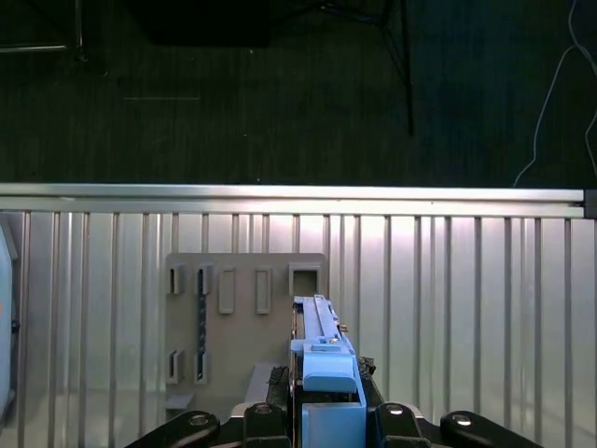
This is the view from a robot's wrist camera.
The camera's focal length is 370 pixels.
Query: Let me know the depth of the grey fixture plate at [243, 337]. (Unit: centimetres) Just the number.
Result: 47.1
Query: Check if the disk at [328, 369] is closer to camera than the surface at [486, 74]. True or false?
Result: true
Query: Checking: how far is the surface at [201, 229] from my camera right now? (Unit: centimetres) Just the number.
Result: 48.2
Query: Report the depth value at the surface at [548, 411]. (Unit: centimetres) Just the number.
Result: 47.9
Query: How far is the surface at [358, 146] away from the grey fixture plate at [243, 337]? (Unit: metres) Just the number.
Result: 0.963
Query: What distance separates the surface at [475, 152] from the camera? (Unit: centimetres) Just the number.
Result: 129.1
